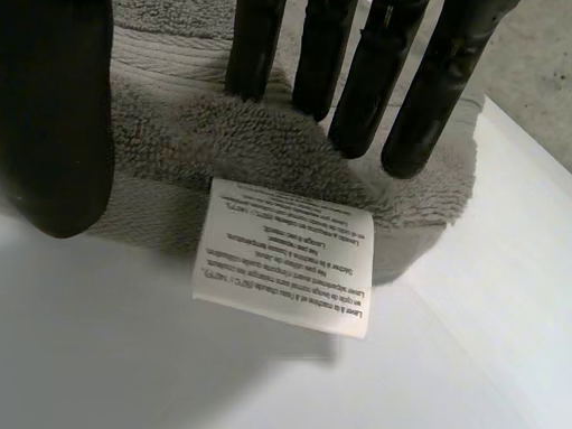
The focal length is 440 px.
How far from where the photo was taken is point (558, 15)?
572mm

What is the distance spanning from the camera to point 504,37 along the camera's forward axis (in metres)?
0.612

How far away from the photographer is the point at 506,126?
58.0 centimetres

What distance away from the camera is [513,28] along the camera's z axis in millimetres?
604

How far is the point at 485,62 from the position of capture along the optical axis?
0.632m

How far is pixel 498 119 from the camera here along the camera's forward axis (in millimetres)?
582
